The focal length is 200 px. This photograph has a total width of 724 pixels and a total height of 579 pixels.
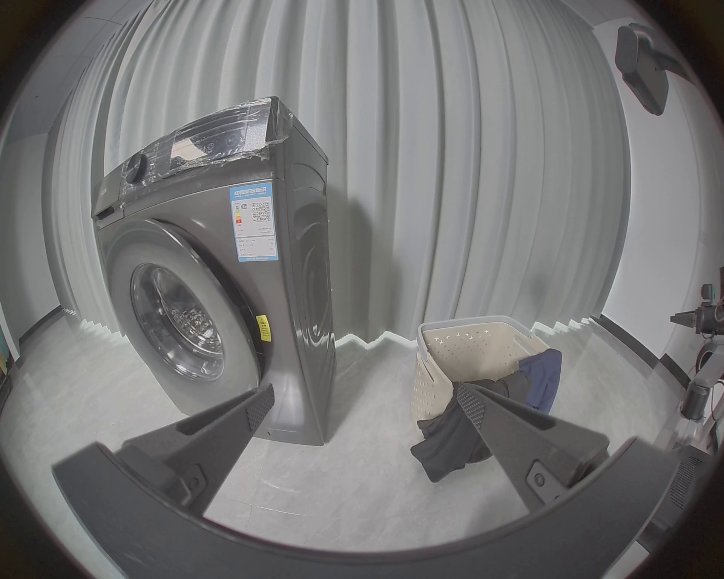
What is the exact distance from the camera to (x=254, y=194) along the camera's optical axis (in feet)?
0.75

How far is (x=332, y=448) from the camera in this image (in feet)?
1.67

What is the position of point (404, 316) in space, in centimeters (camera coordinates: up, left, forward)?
(-13.6, -21.5, 95.1)

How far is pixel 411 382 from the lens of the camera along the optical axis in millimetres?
762

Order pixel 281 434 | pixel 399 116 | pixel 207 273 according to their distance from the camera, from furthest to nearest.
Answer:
pixel 399 116
pixel 281 434
pixel 207 273

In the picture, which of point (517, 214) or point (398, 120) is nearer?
point (398, 120)

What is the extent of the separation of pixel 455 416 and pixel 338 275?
65.5 centimetres

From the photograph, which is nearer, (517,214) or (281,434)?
(281,434)

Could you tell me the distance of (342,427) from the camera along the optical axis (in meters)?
0.58

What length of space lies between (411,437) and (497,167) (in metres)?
1.13

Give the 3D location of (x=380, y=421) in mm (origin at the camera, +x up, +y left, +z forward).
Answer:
(-461, -68, 605)

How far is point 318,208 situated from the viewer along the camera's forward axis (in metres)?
0.46

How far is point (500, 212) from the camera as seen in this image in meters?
0.74

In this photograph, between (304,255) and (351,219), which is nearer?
(304,255)

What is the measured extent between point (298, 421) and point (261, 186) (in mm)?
524

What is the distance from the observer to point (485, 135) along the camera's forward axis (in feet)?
2.11

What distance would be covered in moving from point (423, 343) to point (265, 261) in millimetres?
413

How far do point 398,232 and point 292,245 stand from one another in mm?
631

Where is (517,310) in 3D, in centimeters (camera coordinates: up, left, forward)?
(-13.3, -94.9, 100.0)

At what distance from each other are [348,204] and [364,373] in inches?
28.41

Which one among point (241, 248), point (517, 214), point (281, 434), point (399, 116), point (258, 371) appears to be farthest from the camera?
point (517, 214)

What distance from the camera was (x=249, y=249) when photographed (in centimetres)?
26.0

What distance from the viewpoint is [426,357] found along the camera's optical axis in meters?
0.45
